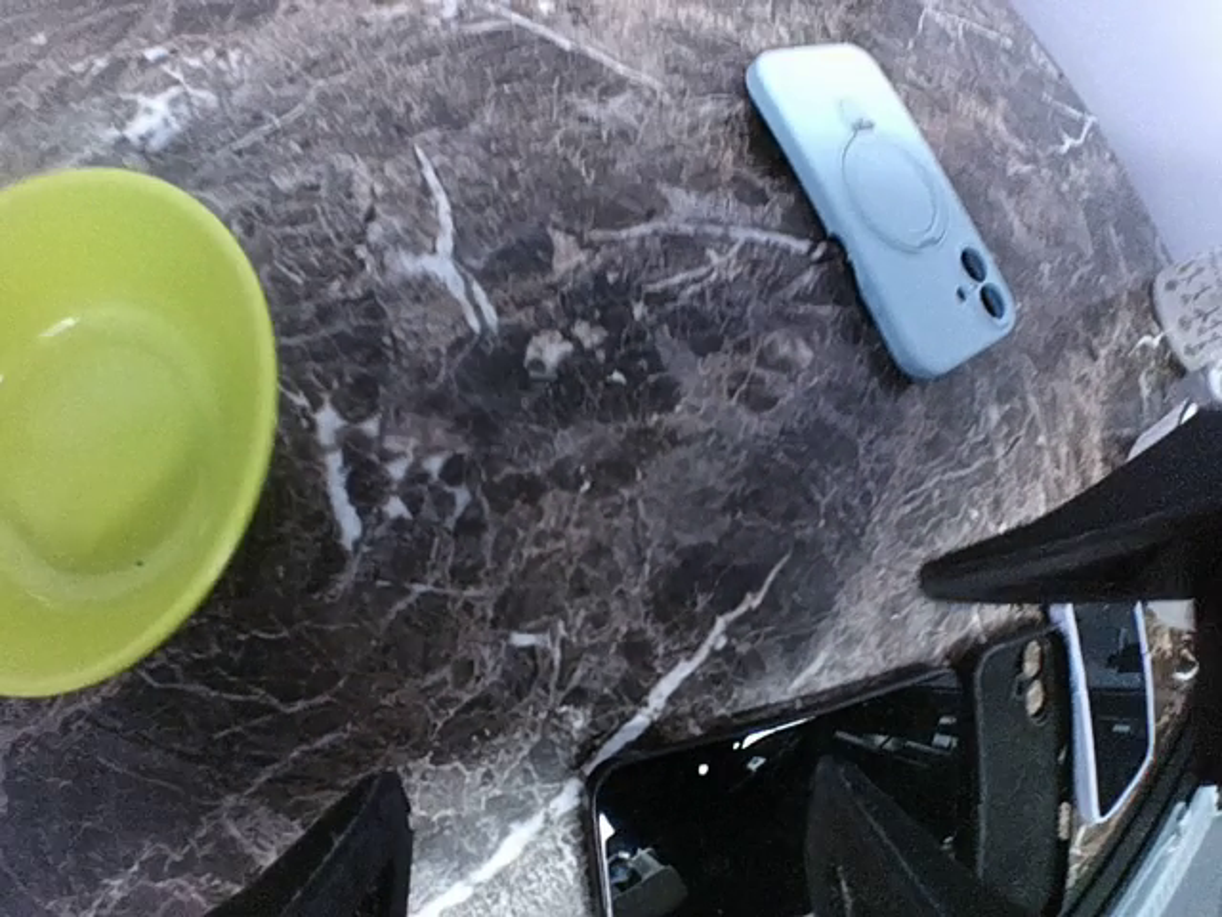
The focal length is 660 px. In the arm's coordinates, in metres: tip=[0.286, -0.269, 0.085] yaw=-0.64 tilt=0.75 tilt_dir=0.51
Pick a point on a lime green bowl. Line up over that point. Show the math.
Lime green bowl: at (138, 344)
Where the gripper would land: (507, 735)
Error right in the image ~ -0.103 m
Error up in the image ~ 0.094 m
Image right, in the arm's axes = (cos(yaw), sin(yaw)) = (cos(-0.64), sin(-0.64)) = (0.802, -0.597)
Image up, in the arm's axes = (-sin(yaw), cos(yaw)) = (0.597, 0.802)
Move = error right * image right + error up * image up = -0.103 * (0.802, -0.597) + 0.094 * (0.597, 0.802) = (-0.026, 0.137) m
New position = tip + move = (0.286, -0.269) + (-0.026, 0.137) = (0.260, -0.132) m
Distance to move = sqrt((-0.026)**2 + 0.137**2) = 0.139 m
Lined up before the move (within 0.02 m)? 0.139 >= 0.02, so no
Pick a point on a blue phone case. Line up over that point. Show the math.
Blue phone case: at (930, 285)
Where the gripper would land: (507, 735)
Error right in the image ~ 0.163 m
Error up in the image ~ 0.154 m
Image right, in the arm's axes = (cos(yaw), sin(yaw)) = (cos(-0.64), sin(-0.64)) = (0.802, -0.597)
Image up, in the arm's axes = (-sin(yaw), cos(yaw)) = (0.597, 0.802)
Move = error right * image right + error up * image up = 0.163 * (0.802, -0.597) + 0.154 * (0.597, 0.802) = (0.223, 0.026) m
New position = tip + move = (0.286, -0.269) + (0.223, 0.026) = (0.509, -0.243) m
Distance to move = sqrt(0.223**2 + 0.026**2) = 0.225 m
Lined up before the move (within 0.02 m)? 0.225 >= 0.02, so no
